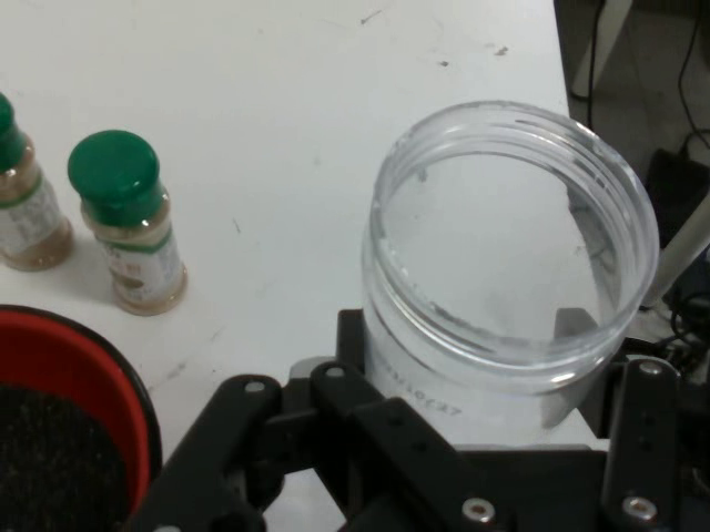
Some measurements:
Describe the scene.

A black gripper is holding a clear, open jar above a scuffed white table. Two small shaker bottles with green caps stand on the left, above a red bowl holding something dark. Past the table's right edge, cables and pale table legs are visible on the floor.

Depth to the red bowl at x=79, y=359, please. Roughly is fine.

29 cm

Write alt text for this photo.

A black robot gripper holds a clear, open plastic jar over a white table with green-capped shakers and a red bowl nearby.

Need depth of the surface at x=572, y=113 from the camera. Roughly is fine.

125 cm

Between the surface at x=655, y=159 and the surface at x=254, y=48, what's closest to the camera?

the surface at x=254, y=48

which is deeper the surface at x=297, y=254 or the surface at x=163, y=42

the surface at x=163, y=42

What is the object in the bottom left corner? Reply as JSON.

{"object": "red bowl with a black rim and dark contents"}

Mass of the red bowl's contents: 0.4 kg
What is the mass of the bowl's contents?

The bowl's contents have a mass of 0.4 kg.

